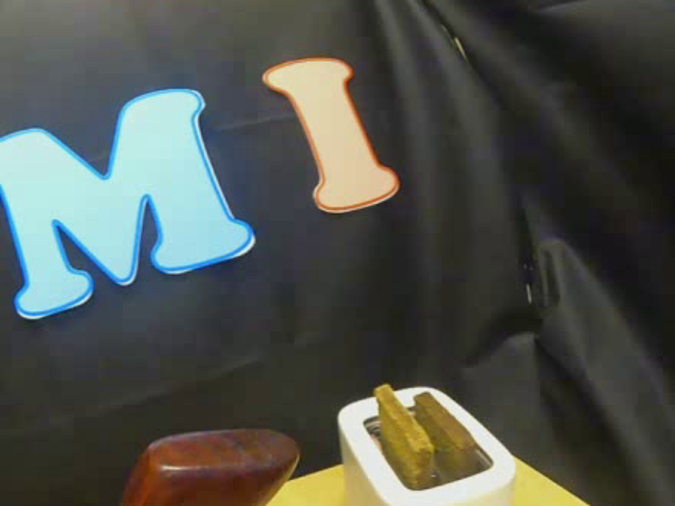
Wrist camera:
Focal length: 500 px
[request] Looking at this photo, is the spot at pixel (x=375, y=3) or the spot at pixel (x=241, y=347) farther from where the picture was taken?
A: the spot at pixel (x=375, y=3)
B: the spot at pixel (x=241, y=347)
[reply] A
[request] Tell me the distance from the camera to the spot at pixel (x=324, y=428).
A: 818 mm
B: 393 mm
[reply] A
[request] Is it the case that the spot at pixel (x=367, y=500) lies farther from the camera than the spot at pixel (x=135, y=178)?
A: No
B: Yes
[reply] A
[request] Range to the spot at pixel (x=92, y=20)?
A: 707 mm
B: 1758 mm
C: 1115 mm
[reply] A
[request] Range to the spot at pixel (x=65, y=247)?
A: 2252 mm
B: 651 mm
C: 4189 mm
D: 1211 mm
[reply] B
